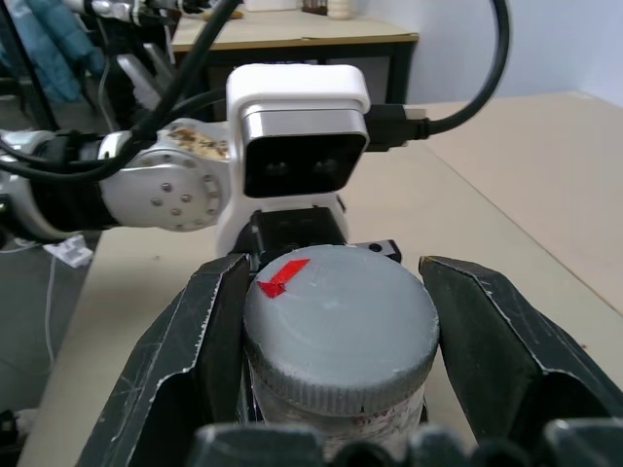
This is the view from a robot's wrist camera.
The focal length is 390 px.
Judging from the image, how far is the surface at (306,284) from the surface at (348,300) in centimetres? No need to be exact. Spell it out.
one centimetre

Please verify whether the lens is less than 10 centimetres from the surface at (342,404).
yep

The surface at (276,233) or the surface at (306,284): which one is farther away from the camera?
the surface at (276,233)

